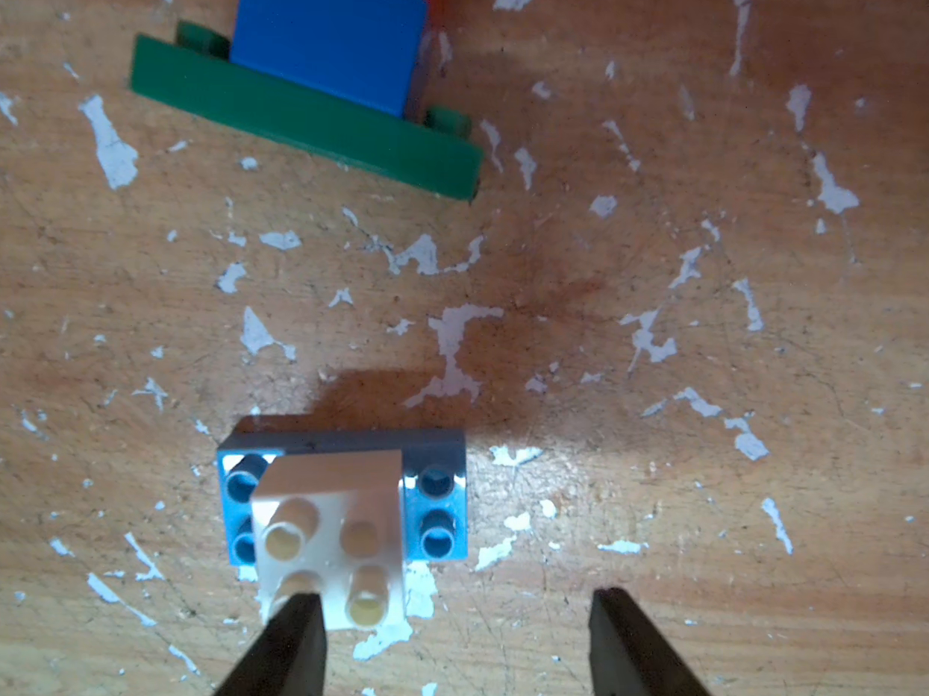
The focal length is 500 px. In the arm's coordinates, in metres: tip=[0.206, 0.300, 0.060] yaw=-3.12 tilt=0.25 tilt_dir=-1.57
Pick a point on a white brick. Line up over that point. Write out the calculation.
White brick: pixel (330, 531)
Going straight down, the gripper lands at: (459, 515)
Gap right in the picture ~ -0.028 m
Gap up in the picture ~ 0.008 m (measured in the arm's xy plane; from this camera angle, the point appears below the landing spot)
Picture right, in the arm's axes = (cos(yaw), sin(yaw)) = (cos(-3.12), sin(-3.12)) = (-1.000, -0.022)
Picture up, in the arm's axes = (-sin(yaw), cos(yaw)) = (0.022, -1.000)
Move = gap right * picture right + gap up * picture up = -0.028 * (-1.000, -0.022) + 0.008 * (0.022, -1.000) = (0.028, -0.007) m
New position = tip + move = (0.206, 0.300) + (0.028, -0.007) = (0.234, 0.293) m
Length of the move = sqrt(0.028**2 + (-0.007)**2) = 0.029 m
Lined up before the move (within 0.02 m)? 0.029 >= 0.02, so no
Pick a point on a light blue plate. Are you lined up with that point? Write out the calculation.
Light blue plate: pixel (439, 509)
Going straight down, the gripper lands at: (459, 515)
Gap right in the picture ~ -0.005 m
Gap up in the picture ~ 0.001 m
Picture right, in the arm's axes = (cos(yaw), sin(yaw)) = (cos(-3.12), sin(-3.12)) = (-1.000, -0.022)
Picture up, in the arm's axes = (-sin(yaw), cos(yaw)) = (0.022, -1.000)
Move = gap right * picture right + gap up * picture up = -0.005 * (-1.000, -0.022) + 0.001 * (0.022, -1.000) = (0.005, -0.001) m
New position = tip + move = (0.206, 0.300) + (0.005, -0.001) = (0.211, 0.299) m
Length of the move = sqrt(0.005**2 + (-0.001)**2) = 0.005 m
Lined up (within 0.02 m)? 0.005 < 0.02, so yes
